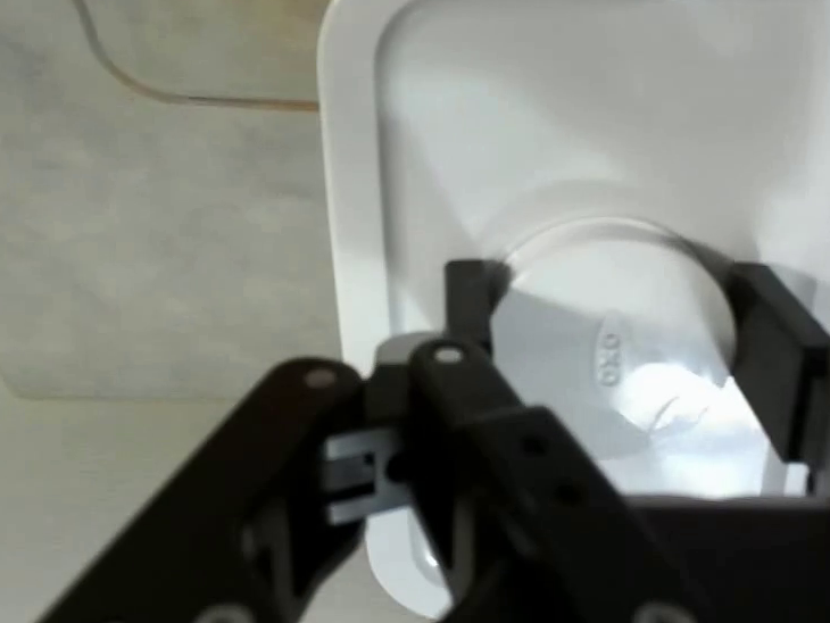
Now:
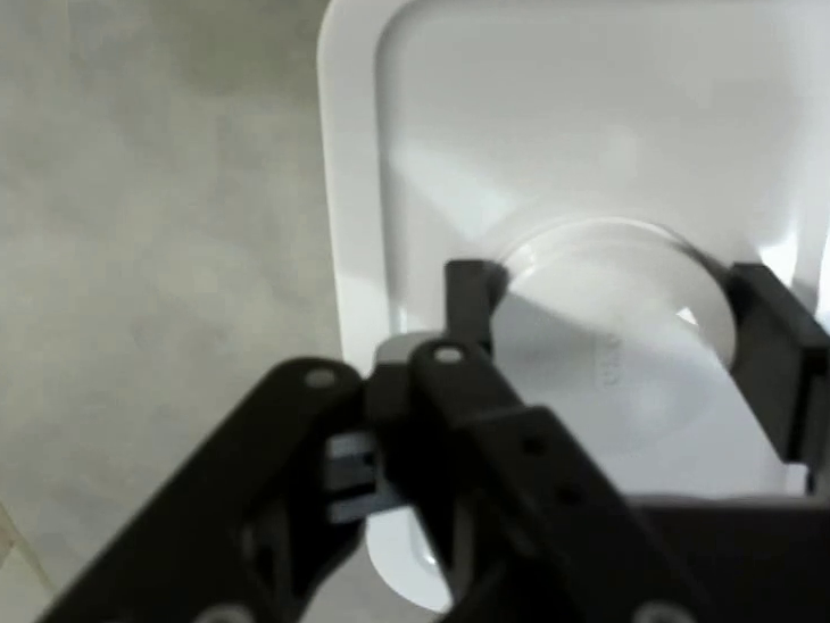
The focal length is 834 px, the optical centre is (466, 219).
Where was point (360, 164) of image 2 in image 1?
moved
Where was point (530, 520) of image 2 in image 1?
on the gripper
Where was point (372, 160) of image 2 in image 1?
moved
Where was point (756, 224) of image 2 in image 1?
moved
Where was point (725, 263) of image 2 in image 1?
moved
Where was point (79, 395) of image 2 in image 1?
out of view
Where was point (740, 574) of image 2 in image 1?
on the gripper
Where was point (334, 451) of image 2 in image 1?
on the gripper
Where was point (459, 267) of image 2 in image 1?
on the gripper
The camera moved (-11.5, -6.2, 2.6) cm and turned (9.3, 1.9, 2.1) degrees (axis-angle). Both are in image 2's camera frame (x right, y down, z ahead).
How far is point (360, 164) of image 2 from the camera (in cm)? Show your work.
In image 1: it moved, so can't triangulate
Estimated depth ≈ 16.4 cm
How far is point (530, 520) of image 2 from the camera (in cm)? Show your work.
In image 1: it moves with the camera, so can't triangulate
Estimated depth ≈ 8.4 cm
